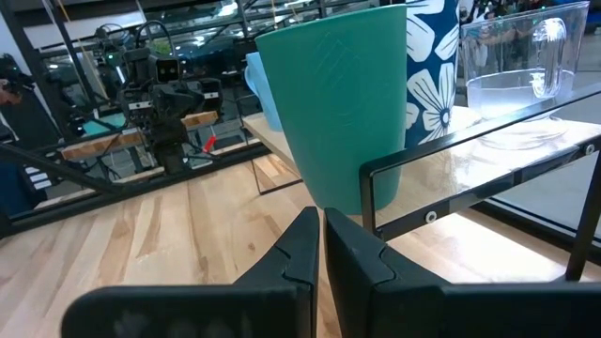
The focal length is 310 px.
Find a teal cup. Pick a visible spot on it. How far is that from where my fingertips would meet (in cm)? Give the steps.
Where the fingertips would meet: pixel (328, 220), depth ≈ 10.9 cm
Teal cup: pixel (334, 57), depth ≈ 13.3 cm
Forward = object depth - fingertip depth = 13.3 - 10.9 = 2.4 cm
Right of the fingertips ≈ 0.5 cm
Down from the fingertips ≈ -6.7 cm
Distance = √(forward² + right² + down²) = √(2.4² + 0.5² + (-6.7)²) = 7.1 cm
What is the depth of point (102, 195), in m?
0.67
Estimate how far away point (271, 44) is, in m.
0.14
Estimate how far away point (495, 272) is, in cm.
29.8
